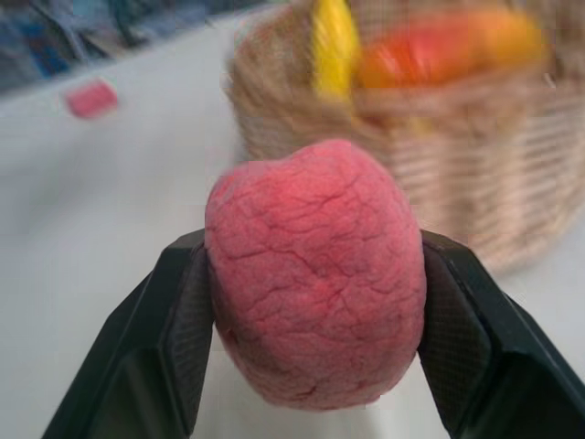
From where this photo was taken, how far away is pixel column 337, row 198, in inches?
2.8 in.

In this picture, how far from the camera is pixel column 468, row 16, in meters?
0.189 m.

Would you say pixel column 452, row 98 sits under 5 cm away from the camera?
No.

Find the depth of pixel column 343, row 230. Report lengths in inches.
2.8 in.

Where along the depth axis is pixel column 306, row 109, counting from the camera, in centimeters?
13.1 cm.

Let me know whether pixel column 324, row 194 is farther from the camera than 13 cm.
No.

